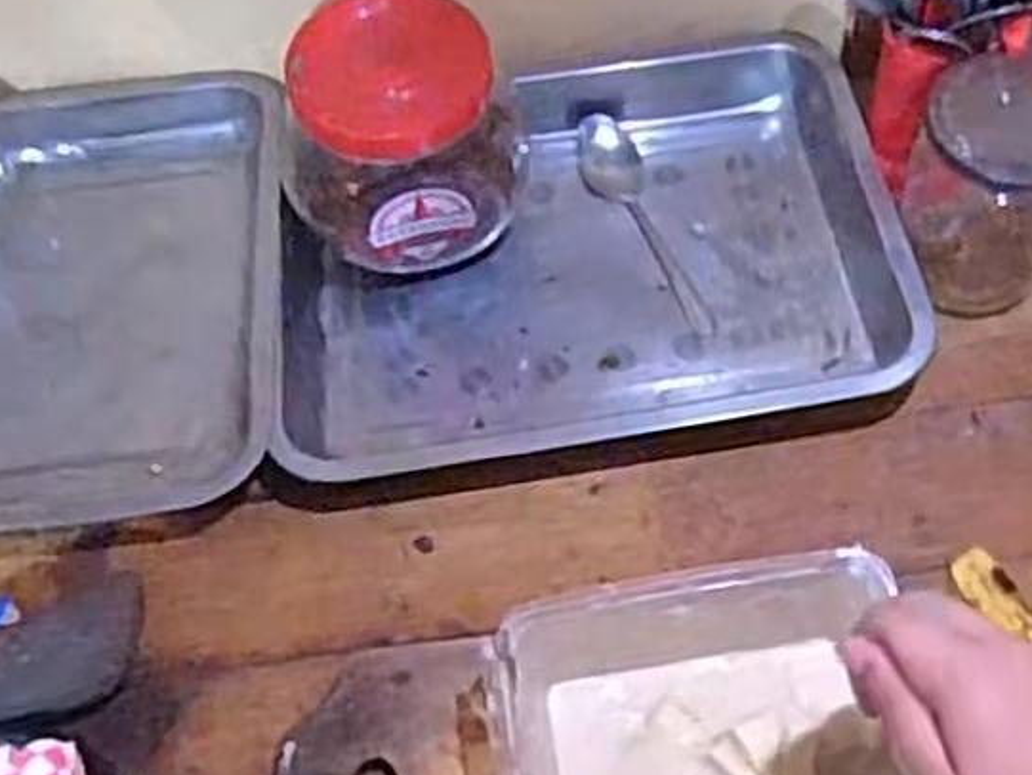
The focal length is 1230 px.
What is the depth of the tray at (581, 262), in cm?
70.2
